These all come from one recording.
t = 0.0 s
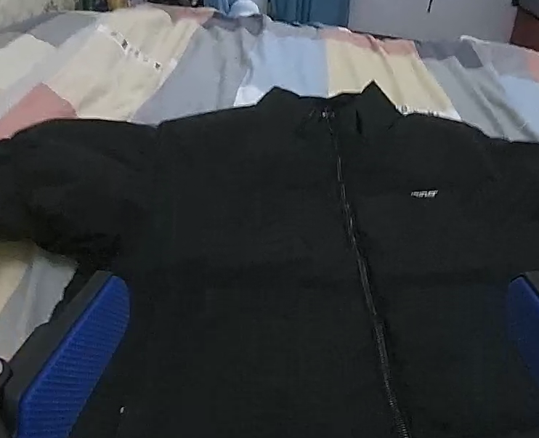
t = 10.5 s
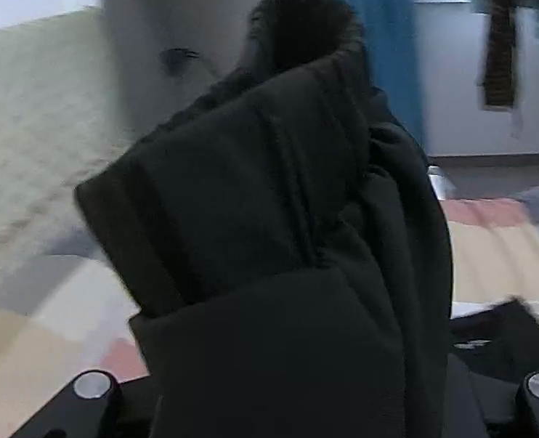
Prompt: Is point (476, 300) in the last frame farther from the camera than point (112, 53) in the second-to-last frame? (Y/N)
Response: N

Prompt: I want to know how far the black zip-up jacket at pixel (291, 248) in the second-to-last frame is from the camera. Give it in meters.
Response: 0.425

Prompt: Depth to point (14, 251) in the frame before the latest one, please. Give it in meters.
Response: 0.438

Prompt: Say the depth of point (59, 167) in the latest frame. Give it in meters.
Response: 0.837

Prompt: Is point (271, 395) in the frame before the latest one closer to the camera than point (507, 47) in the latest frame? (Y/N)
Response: Y

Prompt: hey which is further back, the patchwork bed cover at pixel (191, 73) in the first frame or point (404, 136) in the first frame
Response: patchwork bed cover at pixel (191, 73) in the first frame

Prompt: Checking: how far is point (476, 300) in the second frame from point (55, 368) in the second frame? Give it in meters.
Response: 0.608

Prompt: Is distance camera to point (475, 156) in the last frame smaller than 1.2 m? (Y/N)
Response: N

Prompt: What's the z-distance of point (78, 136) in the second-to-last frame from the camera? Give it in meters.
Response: 0.477

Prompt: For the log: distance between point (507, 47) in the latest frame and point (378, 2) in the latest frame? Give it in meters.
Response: 0.808

